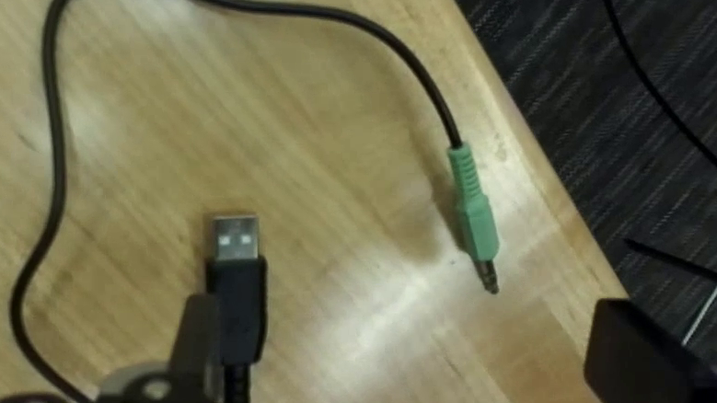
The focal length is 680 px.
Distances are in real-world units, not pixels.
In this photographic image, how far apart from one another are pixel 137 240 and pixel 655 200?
1452mm

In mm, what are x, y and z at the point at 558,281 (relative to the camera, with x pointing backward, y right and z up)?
(-217, 61, -25)

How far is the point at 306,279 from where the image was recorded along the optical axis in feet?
0.630

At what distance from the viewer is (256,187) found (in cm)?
18.3

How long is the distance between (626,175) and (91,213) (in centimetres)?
140.3

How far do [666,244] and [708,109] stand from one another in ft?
0.926

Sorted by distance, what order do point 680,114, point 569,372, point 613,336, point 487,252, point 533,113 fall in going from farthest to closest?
point 680,114 > point 533,113 > point 569,372 > point 487,252 > point 613,336

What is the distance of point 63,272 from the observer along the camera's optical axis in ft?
0.562

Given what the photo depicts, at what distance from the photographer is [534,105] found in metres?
1.346

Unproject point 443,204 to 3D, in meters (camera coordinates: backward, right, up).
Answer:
(-0.201, 0.024, -0.001)

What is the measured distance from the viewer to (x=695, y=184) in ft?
4.887

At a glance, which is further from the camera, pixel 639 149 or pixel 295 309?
pixel 639 149

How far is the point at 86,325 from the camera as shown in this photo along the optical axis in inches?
6.92

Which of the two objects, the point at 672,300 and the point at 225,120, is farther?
the point at 672,300

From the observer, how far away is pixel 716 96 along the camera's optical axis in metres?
1.459

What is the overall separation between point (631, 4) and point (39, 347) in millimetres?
1388

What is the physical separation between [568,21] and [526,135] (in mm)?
1220

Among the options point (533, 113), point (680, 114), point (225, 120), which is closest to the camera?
point (225, 120)

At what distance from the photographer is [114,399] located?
4.35 inches

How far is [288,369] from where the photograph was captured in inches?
7.69

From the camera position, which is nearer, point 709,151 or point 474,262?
point 474,262

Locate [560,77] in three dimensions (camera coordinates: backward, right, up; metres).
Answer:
(-1.352, 0.379, 0.232)

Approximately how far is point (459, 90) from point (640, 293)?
4.704 feet
